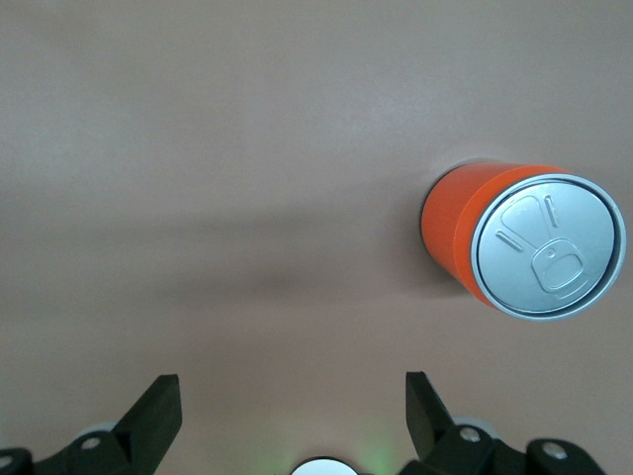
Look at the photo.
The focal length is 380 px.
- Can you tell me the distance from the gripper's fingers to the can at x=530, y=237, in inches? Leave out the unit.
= 13.8
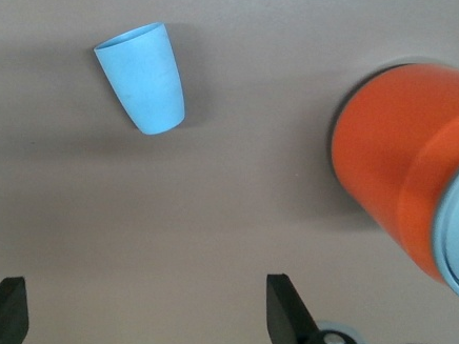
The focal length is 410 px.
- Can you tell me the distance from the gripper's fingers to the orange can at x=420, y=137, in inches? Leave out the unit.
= 10.9
